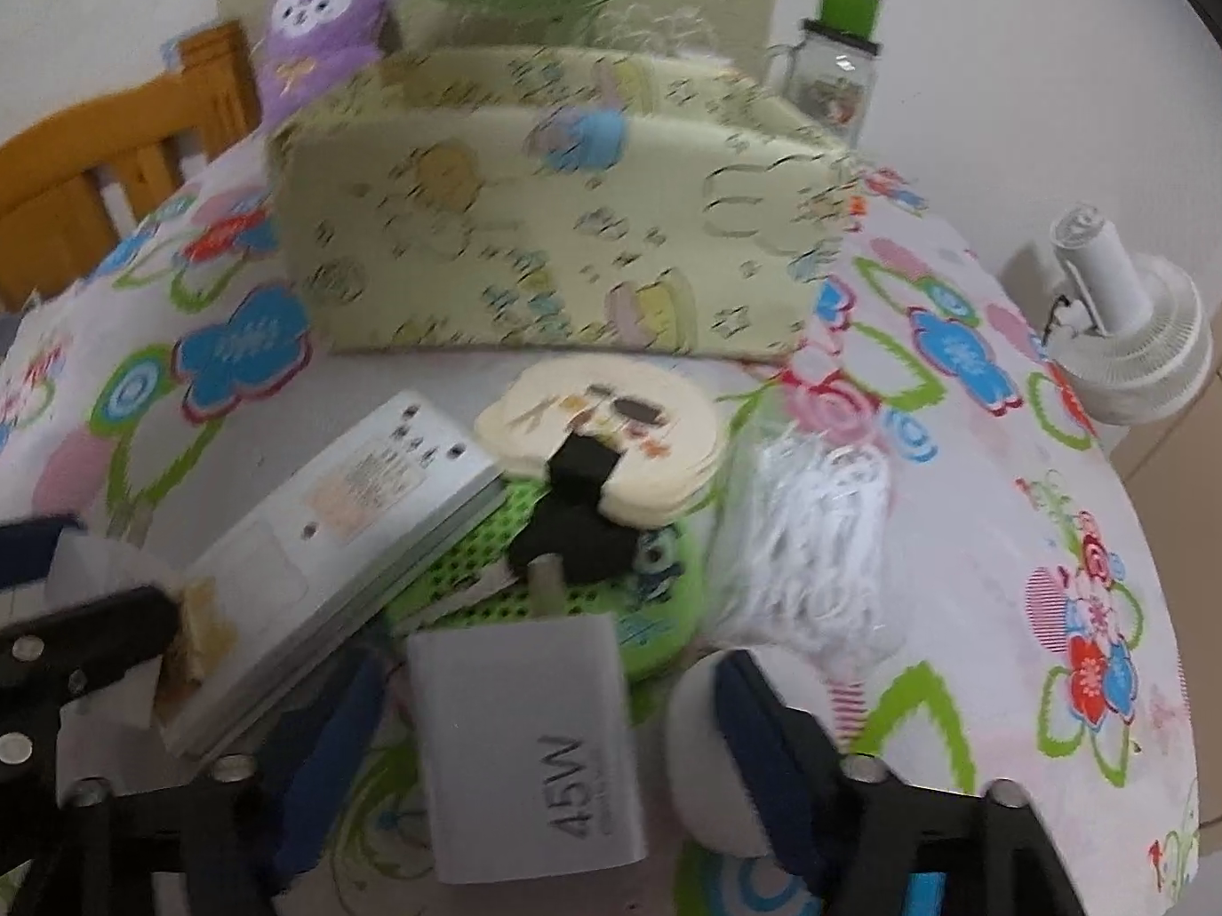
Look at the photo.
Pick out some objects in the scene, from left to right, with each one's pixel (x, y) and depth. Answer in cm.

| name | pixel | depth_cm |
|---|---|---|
| white rectangular box | [326, 550] | 13.3 |
| white 45W charger box | [523, 732] | 10.6 |
| black plastic clip | [567, 522] | 15.1 |
| cream cartoon coaster | [669, 435] | 16.3 |

